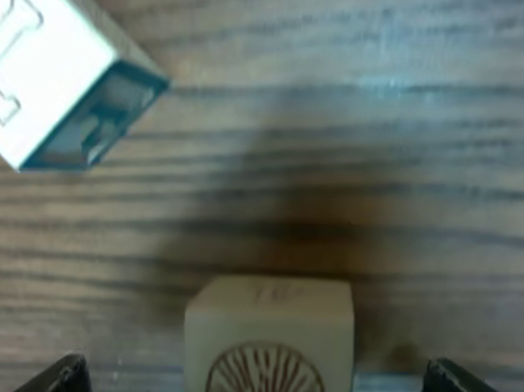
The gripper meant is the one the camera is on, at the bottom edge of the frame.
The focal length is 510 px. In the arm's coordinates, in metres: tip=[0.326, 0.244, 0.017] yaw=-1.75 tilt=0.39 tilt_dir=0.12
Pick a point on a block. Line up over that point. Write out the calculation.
Block: at (270, 367)
Spot straight below the gripper: (253, 386)
Gap right in the picture ≈ 0.005 m
Gap up in the picture ≈ 0.008 m
Picture right, in the arm's axes = (cos(yaw), sin(yaw)) = (cos(-1.75), sin(-1.75)) = (-0.178, -0.984)
Picture up, in the arm's axes = (-sin(yaw), cos(yaw)) = (0.984, -0.178)
Move = gap right × picture right + gap up × picture up = 0.005 × (-0.178, -0.984) + 0.008 × (0.984, -0.178) = (0.007, -0.006) m
Target = tip + move = (0.326, 0.244) + (0.007, -0.006) = (0.333, 0.238) m
Length of the move = √(0.007² + (-0.006)²) = 0.009 m
Lined up before the move (within 0.02 m)? 0.009 < 0.02, so yes
